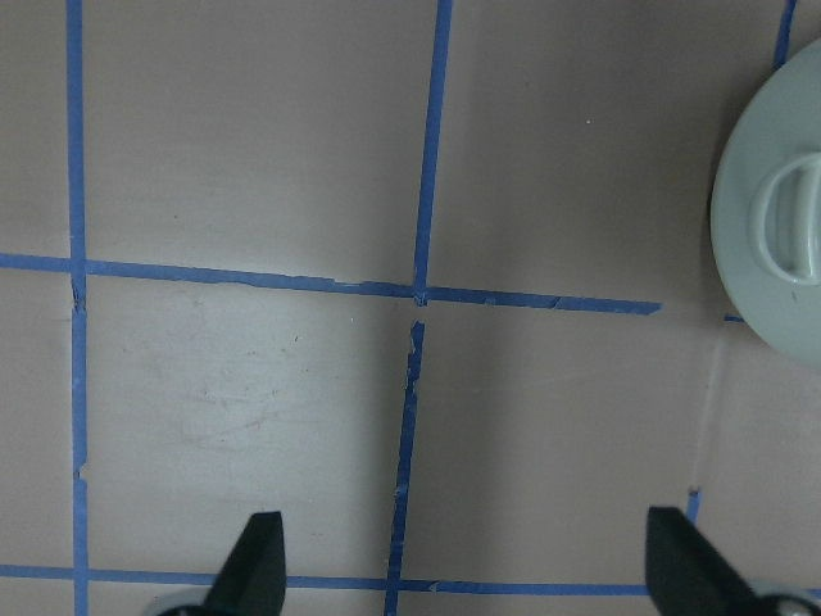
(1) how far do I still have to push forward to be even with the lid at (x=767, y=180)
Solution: 17.4 cm
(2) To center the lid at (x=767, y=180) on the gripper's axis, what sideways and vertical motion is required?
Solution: Right: 17.7 cm, up: 10.9 cm
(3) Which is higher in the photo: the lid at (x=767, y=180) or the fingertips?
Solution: The lid at (x=767, y=180)
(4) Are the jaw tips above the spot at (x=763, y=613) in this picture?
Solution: Yes
